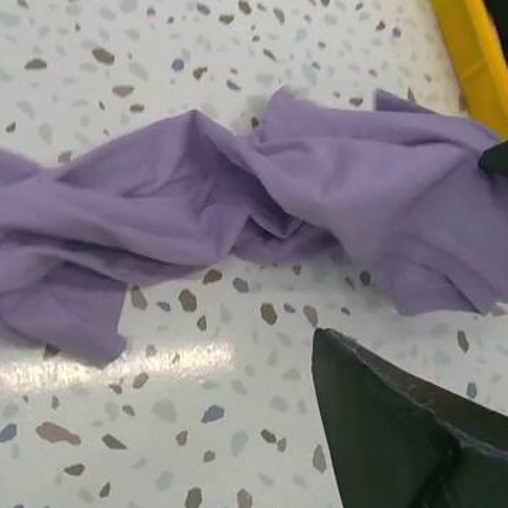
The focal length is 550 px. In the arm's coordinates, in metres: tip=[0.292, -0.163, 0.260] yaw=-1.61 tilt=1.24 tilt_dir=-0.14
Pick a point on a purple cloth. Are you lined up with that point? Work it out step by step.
Purple cloth: at (47, 245)
Going straight down, the gripper lands at: (52, 419)
Error right in the image ≈ -0.017 m
Error up in the image ≈ 0.115 m
Image right, in the arm's axes = (cos(yaw), sin(yaw)) = (cos(-1.61), sin(-1.61)) = (-0.039, -0.999)
Image up, in the arm's axes = (-sin(yaw), cos(yaw)) = (0.999, -0.039)
Move = error right × image right + error up × image up = -0.017 × (-0.039, -0.999) + 0.115 × (0.999, -0.039) = (0.116, 0.012) m
Target = tip + move = (0.292, -0.163) + (0.116, 0.012) = (0.408, -0.151) m
Length of the move = √(0.116² + 0.012²) = 0.117 m
Lined up (within 0.02 m)? 0.117 ≥ 0.02, so no
